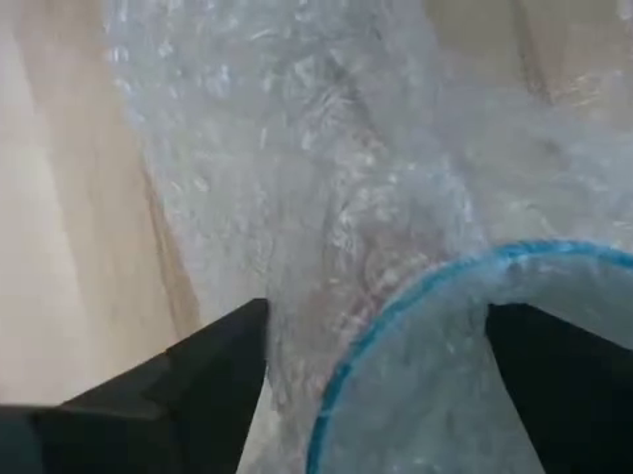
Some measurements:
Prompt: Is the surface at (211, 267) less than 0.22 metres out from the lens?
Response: Yes.

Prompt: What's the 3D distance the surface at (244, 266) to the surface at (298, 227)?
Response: 0.025 metres.

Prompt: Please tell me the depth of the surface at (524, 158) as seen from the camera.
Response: 0.170 metres.

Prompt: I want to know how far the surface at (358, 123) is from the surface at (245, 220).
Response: 0.057 metres.

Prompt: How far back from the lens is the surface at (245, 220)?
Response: 0.163 metres.

